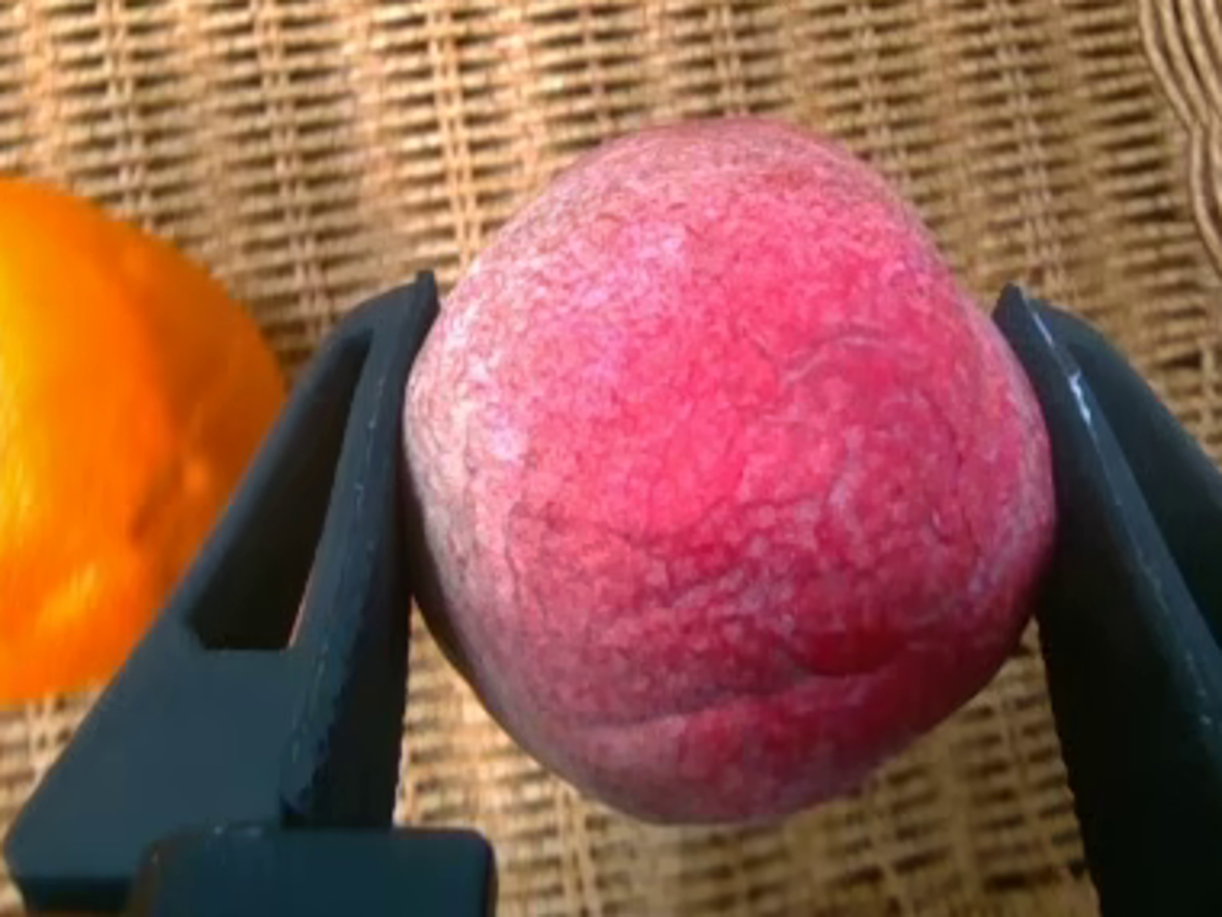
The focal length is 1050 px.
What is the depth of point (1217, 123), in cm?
20.5
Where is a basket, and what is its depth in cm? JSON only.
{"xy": [271, 8], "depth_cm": 19.7}
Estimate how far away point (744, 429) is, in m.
0.086
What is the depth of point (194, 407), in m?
0.129
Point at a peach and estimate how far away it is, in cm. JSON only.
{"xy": [728, 432], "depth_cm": 8.6}
